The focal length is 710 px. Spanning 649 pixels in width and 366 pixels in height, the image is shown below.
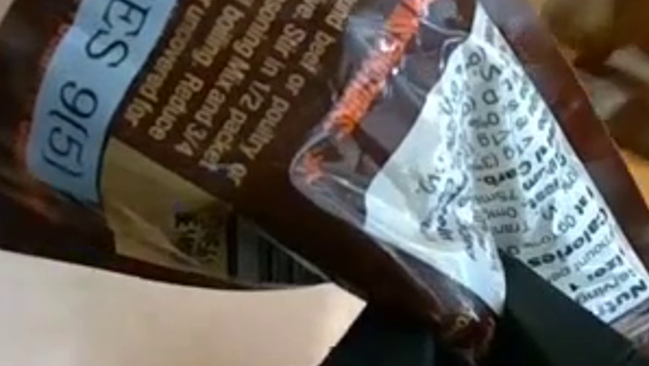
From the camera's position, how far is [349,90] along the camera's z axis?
79 millimetres

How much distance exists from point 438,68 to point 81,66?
40 millimetres

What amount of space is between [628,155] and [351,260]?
157 mm

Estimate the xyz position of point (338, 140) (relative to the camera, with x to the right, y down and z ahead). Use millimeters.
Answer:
(2, -5, 79)

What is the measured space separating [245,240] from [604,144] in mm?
57

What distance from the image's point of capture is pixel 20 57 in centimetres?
7.9

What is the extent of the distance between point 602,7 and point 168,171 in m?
0.212

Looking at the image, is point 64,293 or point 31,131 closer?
point 31,131

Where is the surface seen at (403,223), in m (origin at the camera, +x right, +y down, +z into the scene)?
(0.009, 0.005, 0.081)

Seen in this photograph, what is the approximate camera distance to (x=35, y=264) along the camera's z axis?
216 mm

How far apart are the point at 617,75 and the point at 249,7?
18.6 centimetres

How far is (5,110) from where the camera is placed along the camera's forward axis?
0.270 feet

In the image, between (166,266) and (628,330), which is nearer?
(166,266)

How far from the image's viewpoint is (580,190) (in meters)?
0.102

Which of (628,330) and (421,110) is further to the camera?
(628,330)

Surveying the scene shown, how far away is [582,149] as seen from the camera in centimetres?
10.2

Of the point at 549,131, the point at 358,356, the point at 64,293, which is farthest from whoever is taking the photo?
the point at 64,293

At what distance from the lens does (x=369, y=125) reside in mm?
80

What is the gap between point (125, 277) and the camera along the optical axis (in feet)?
0.763

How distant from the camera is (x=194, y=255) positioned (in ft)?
0.284

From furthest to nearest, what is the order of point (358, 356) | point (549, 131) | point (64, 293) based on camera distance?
1. point (64, 293)
2. point (549, 131)
3. point (358, 356)

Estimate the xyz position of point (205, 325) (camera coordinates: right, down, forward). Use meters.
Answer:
(-0.042, 0.051, 0.256)

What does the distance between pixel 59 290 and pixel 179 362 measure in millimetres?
54
